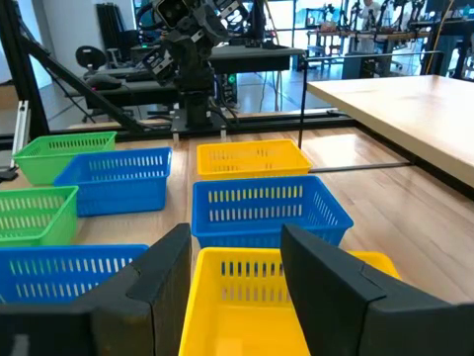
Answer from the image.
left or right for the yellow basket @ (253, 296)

Right.

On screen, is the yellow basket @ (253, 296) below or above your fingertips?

Below.

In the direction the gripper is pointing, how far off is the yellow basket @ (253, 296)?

~13.3 cm.

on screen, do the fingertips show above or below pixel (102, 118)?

Below.

